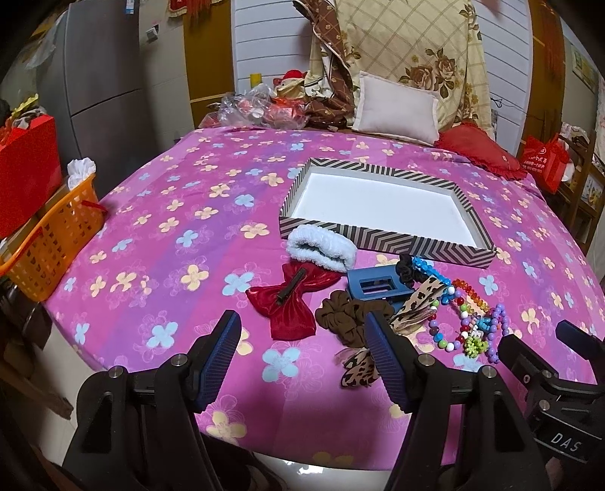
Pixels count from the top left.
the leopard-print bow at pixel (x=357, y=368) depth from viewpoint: 6.9 in
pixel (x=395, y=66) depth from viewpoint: 31.1 in
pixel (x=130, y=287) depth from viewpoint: 10.3 in
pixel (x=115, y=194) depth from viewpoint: 18.9 in
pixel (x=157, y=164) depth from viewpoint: 22.9 in
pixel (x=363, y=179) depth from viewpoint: 18.1 in
